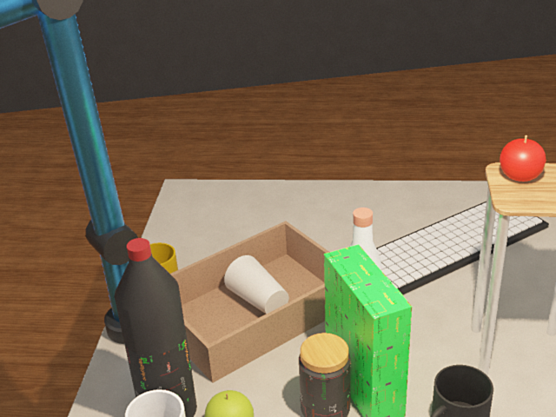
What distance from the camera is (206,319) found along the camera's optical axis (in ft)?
4.411

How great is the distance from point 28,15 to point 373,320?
0.602 m

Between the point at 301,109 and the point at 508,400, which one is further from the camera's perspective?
the point at 301,109

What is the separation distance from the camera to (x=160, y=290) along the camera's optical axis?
1.022 meters

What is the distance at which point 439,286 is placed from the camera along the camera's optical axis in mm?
1393

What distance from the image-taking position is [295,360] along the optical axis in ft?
4.110

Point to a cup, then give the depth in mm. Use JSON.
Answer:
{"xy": [254, 284], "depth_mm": 1321}

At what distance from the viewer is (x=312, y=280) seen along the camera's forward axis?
1.421 meters

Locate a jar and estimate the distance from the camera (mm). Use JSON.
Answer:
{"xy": [324, 376], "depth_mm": 1077}

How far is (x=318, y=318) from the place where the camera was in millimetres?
1316

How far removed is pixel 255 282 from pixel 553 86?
2.581 m

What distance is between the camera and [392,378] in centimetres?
108.8

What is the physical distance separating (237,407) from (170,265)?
1.139 feet

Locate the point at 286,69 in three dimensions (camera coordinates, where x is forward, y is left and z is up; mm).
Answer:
(3602, -39, 648)

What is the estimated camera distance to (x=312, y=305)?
129.0cm

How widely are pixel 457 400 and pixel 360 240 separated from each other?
0.282 metres

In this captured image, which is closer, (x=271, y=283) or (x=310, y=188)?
(x=271, y=283)

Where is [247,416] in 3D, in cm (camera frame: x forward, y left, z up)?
(109.7, 4.4, -29.6)

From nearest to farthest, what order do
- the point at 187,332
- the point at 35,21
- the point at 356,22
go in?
the point at 187,332 → the point at 35,21 → the point at 356,22
